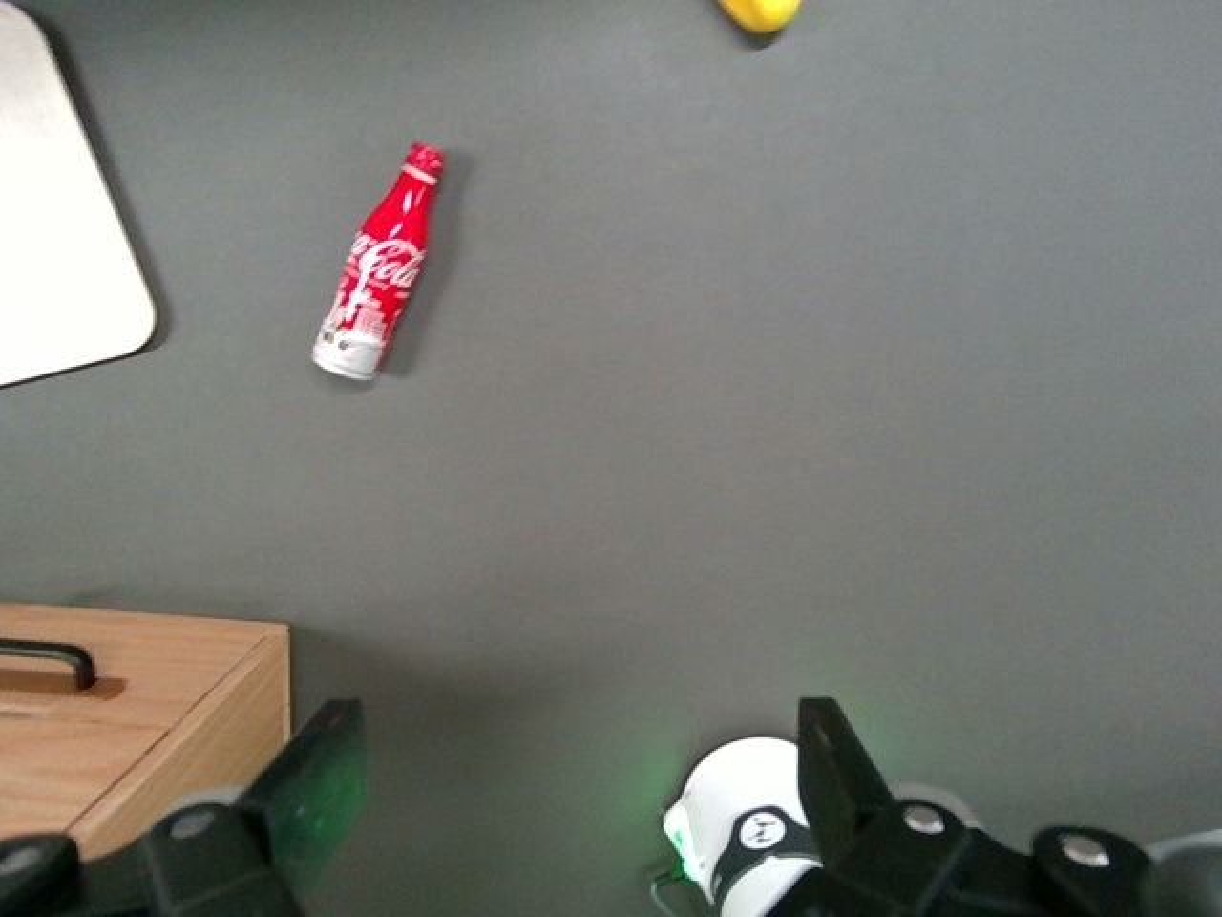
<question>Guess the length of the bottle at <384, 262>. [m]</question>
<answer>0.191 meters</answer>
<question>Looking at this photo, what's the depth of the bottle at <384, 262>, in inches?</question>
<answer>22.3 inches</answer>
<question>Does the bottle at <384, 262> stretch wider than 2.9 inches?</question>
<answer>nope</answer>
